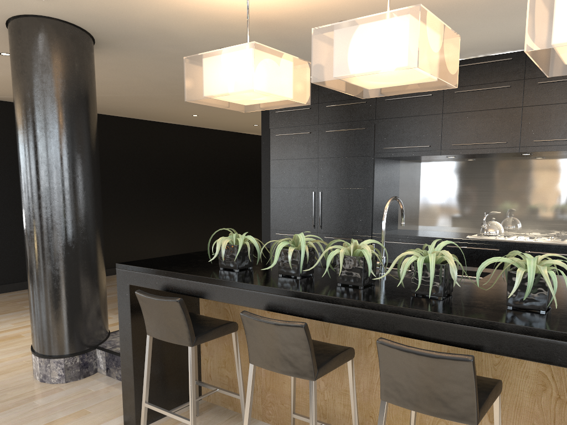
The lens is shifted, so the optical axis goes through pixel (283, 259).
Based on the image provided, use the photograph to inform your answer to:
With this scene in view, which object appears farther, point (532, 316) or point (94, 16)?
point (94, 16)

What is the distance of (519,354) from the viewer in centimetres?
169

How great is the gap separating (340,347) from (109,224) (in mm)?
6922

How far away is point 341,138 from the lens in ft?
17.9

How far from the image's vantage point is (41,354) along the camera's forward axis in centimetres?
385

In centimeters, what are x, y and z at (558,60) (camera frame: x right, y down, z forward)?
(126, -91, 223)

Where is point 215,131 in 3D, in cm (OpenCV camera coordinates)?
(-144, -269, 1028)

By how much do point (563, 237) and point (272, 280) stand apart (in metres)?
3.43

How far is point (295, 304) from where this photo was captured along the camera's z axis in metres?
2.24

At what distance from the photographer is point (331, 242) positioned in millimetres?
2417

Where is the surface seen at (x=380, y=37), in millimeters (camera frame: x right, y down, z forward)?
(429, -979, 2160)

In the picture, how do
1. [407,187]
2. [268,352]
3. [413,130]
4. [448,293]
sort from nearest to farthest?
[448,293], [268,352], [413,130], [407,187]

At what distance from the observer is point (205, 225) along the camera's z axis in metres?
10.3

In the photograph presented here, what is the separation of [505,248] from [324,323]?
101 inches

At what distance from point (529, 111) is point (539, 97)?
136 millimetres

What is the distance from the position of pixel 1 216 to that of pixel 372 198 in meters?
5.28

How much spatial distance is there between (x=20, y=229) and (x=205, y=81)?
5643mm

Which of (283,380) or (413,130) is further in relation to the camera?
(413,130)

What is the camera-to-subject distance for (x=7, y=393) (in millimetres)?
3676

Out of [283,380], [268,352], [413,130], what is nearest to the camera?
[268,352]

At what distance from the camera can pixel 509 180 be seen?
16.8ft

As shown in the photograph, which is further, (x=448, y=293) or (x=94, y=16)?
(x=94, y=16)

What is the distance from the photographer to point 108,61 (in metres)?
4.72
